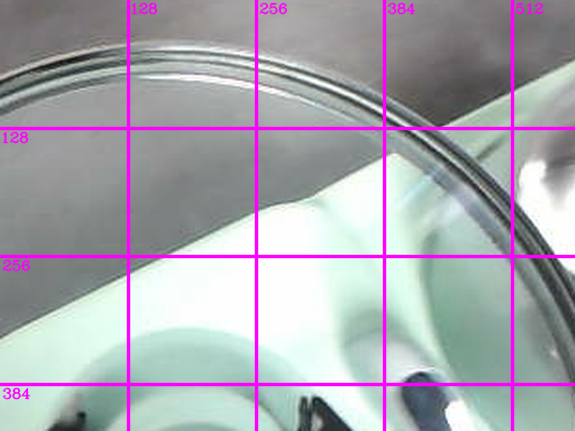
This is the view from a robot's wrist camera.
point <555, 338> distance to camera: 156 mm.
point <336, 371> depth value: 313 mm.
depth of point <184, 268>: 316 mm.
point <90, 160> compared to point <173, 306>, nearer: Point <173, 306>.
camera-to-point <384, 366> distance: 286 mm.
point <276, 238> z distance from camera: 323 mm.
